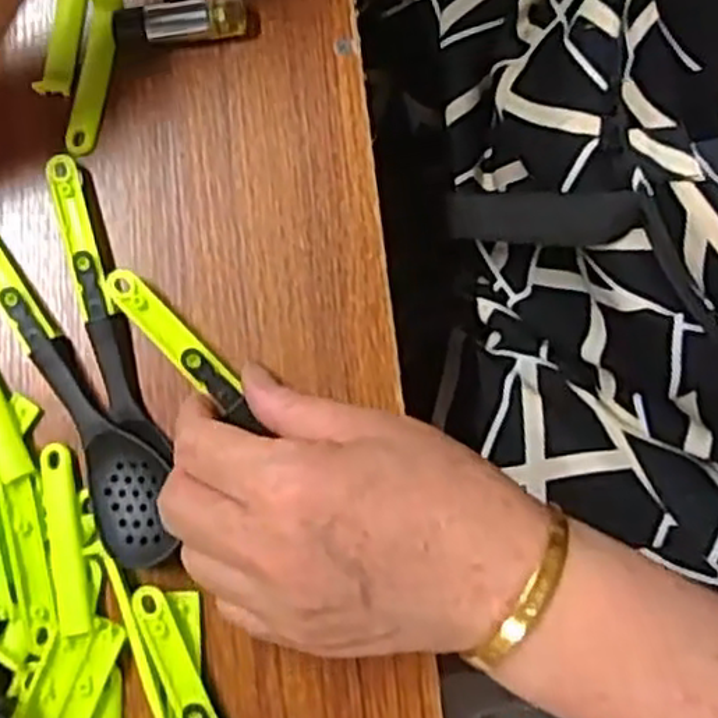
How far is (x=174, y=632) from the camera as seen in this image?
374 mm

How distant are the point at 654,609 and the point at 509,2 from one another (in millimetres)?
323

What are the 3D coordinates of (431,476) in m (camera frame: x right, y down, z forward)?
(0.022, 0.038, 0.320)

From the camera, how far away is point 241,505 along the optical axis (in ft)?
1.05

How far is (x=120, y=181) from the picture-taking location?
1.286 ft

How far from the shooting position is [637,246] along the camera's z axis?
0.41m

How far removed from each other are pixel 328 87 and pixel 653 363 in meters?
0.19

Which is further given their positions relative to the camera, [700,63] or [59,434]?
[59,434]

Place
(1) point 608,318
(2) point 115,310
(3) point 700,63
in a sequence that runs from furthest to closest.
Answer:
(1) point 608,318 > (2) point 115,310 > (3) point 700,63

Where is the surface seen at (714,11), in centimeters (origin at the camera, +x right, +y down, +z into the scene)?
(9.8, -9.8, 25.6)

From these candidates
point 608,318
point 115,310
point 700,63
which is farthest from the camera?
point 608,318

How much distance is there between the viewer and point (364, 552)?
1.022ft

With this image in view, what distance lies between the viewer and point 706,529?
0.47 metres

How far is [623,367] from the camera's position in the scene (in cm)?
44.8

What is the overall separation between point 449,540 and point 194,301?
0.15 metres

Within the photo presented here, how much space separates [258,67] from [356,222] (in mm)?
86

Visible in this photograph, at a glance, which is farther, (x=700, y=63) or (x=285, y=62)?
(x=285, y=62)

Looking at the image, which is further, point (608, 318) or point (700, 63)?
point (608, 318)

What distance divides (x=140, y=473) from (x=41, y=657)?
85mm

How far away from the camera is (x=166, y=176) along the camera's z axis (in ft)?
1.28

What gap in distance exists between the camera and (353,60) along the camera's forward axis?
1.291ft

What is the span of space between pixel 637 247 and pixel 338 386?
5.62 inches

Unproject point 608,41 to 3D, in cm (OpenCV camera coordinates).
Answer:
(11.4, -14.9, 41.8)
